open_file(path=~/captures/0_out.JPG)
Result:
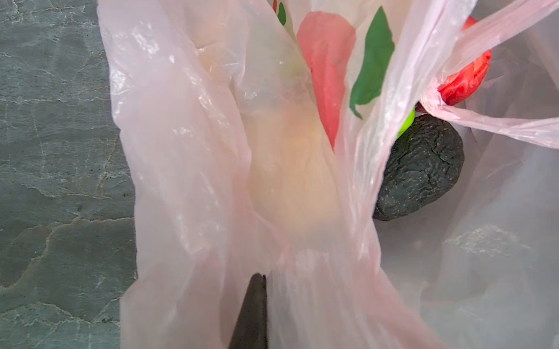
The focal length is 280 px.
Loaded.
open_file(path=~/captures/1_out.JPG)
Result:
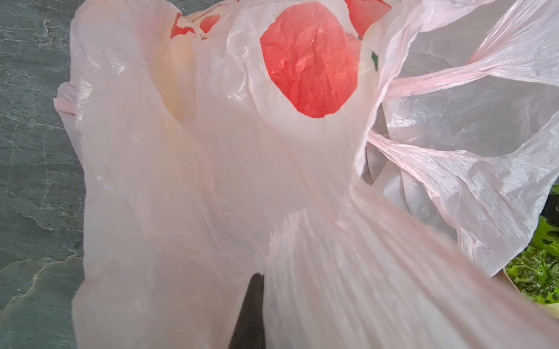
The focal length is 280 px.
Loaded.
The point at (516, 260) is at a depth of 34.4cm.
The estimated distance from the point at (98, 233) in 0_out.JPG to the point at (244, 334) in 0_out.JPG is 16.0cm.
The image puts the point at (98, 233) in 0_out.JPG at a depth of 18.5cm.
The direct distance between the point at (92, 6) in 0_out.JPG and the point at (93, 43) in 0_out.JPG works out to 3.2cm.
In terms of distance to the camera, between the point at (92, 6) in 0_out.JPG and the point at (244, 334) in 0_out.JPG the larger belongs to the point at (92, 6) in 0_out.JPG.
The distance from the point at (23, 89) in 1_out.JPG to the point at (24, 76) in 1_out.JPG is 1.0cm.
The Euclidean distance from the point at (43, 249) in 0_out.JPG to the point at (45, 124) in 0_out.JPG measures 7.8cm.
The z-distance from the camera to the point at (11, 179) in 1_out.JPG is 17.1cm.
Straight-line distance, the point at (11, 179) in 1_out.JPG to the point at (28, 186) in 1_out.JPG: 1.0cm.
